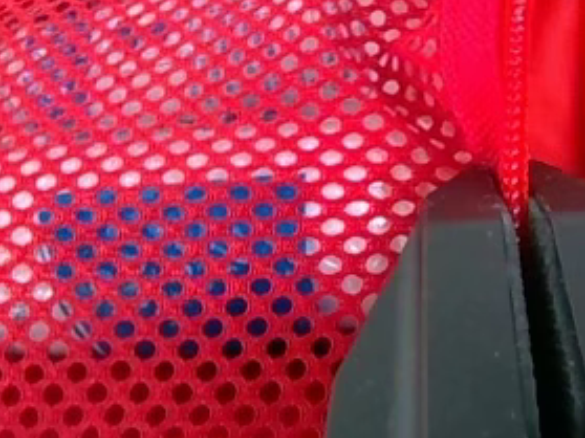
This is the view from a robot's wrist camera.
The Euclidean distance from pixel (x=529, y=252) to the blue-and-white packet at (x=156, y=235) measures six centimetres.
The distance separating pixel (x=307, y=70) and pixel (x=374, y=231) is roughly three centimetres.
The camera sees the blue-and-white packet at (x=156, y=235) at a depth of twelve centimetres.
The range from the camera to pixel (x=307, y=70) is twelve centimetres.
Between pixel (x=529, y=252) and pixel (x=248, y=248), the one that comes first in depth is pixel (x=529, y=252).
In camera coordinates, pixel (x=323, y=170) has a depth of eleven centimetres.
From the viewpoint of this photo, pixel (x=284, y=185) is twelve centimetres away.
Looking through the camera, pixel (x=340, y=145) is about twelve centimetres away.
